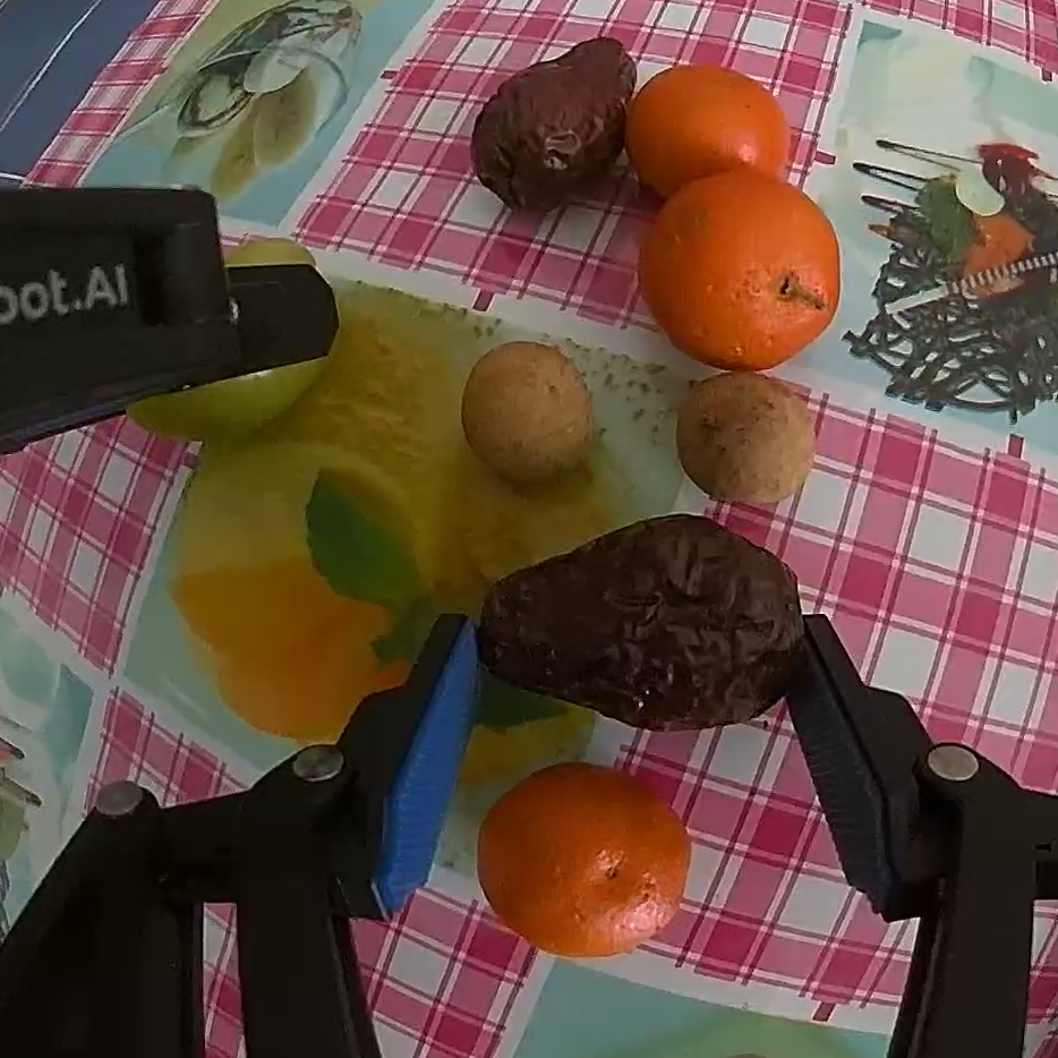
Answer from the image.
Prompt: With the camera turning leftward, would whatever is at the centre of the current view leave the shot earlier or later than the green fruit near (230,407)?
Response: Earlier

Prompt: Which side of the dark wrinkled avocado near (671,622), left or right in the camera view, faces away from the green fruit near (230,407)?
Response: Right

